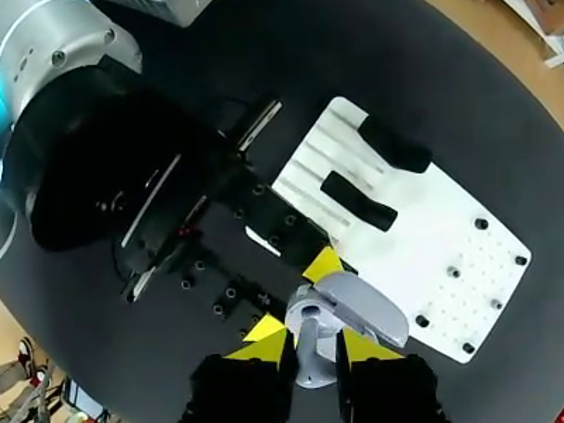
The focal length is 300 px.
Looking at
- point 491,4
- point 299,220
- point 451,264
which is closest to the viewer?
point 299,220

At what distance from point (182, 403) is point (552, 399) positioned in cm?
59.0

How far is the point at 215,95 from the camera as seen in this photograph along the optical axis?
0.28 m

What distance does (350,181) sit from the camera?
0.878ft

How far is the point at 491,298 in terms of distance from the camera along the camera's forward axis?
266mm

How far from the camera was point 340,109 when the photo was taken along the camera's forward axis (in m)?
0.27

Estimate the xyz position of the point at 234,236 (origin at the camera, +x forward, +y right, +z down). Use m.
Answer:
(0.277, -0.044, 0.023)

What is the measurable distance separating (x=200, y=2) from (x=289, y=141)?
0.19 m

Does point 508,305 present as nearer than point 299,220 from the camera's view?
No

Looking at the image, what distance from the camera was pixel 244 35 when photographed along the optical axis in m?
0.28

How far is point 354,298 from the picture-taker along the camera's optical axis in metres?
0.11

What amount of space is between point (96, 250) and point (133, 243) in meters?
0.20

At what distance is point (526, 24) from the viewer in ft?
3.23

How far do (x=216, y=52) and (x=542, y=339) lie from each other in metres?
0.56

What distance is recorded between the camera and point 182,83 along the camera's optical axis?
0.915ft

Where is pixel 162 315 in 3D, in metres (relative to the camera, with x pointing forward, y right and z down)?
(0.281, -0.127, 0.105)

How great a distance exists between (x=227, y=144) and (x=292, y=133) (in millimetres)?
153

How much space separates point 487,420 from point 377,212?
37.3cm

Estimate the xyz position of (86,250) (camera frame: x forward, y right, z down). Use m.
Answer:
(0.281, -0.221, 0.040)

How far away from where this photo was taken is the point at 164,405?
0.28 m

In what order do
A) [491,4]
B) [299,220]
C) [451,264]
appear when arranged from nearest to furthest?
[299,220]
[451,264]
[491,4]

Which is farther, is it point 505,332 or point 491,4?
point 491,4

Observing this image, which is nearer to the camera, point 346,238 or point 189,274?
point 189,274
